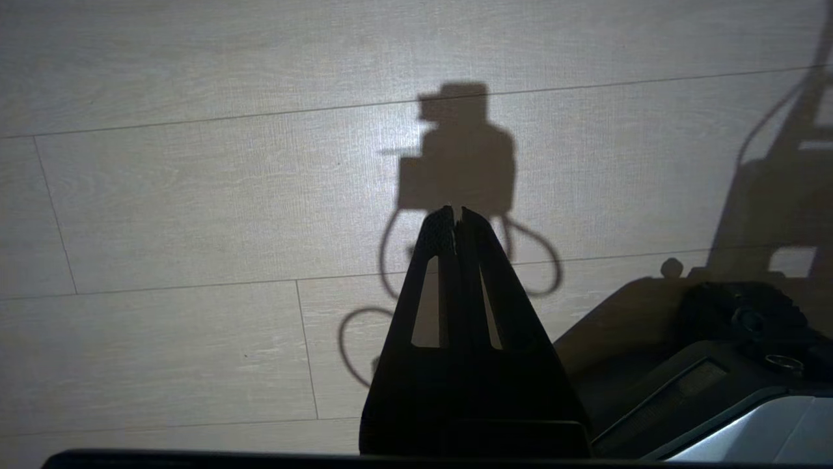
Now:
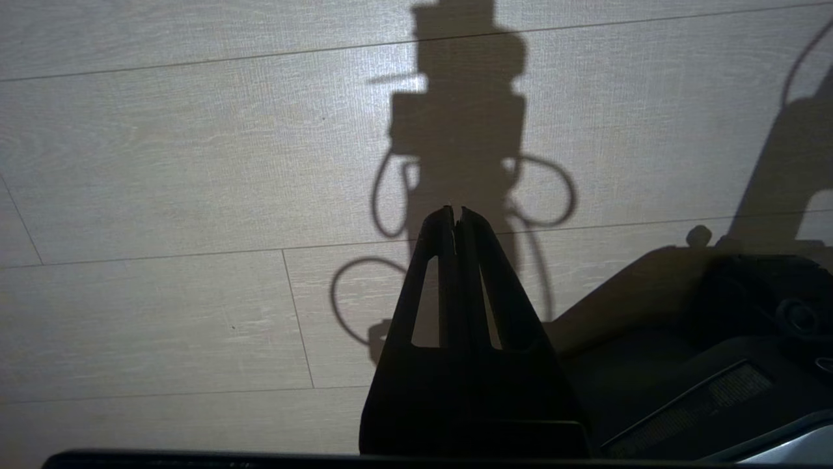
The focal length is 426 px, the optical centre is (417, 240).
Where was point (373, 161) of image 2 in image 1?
[380, 200]
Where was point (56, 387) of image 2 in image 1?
[69, 418]
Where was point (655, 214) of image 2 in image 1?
[630, 248]
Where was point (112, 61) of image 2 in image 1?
[164, 116]
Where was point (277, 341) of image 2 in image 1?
[286, 370]
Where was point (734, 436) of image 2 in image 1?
[698, 418]
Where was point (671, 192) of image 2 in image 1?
[643, 228]
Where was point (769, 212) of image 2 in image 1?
[731, 245]
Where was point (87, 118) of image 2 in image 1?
[136, 162]
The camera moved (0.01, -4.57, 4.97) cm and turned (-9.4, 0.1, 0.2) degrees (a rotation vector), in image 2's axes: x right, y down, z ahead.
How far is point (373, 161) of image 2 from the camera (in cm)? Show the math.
Match in image 1: (380, 200)
Lens distortion: small
Without the rotation = (380, 200) rotated by (9.4, -0.1, -0.2) degrees = (378, 128)
Parallax in y = 128 - 161 = -33 px
Pixels from centre = 128 - 240 = -112 px
Depth = (focal length · move down - pixels from centre · move ahead) / parallax = (426 · (-4.57) - (-112) · 4.97) / (-33) = (-1946.82 - (-556.64)) / (-33) = -1390.18 / (-33) = 42.1 cm
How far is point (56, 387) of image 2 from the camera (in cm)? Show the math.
Match in image 1: (69, 418)
Lens distortion: small
Without the rotation = (69, 418) rotated by (9.4, -0.1, -0.2) degrees = (86, 342)
Parallax in y = 342 - 387 = -45 px
Pixels from centre = 342 - 240 = 102 px
Depth = (focal length · move down - pixels from centre · move ahead) / parallax = (426 · (-4.57) - 102 · 4.97) / (-45) = (-1946.82 - 506.94) / (-45) = -2453.76 / (-45) = 54.5 cm
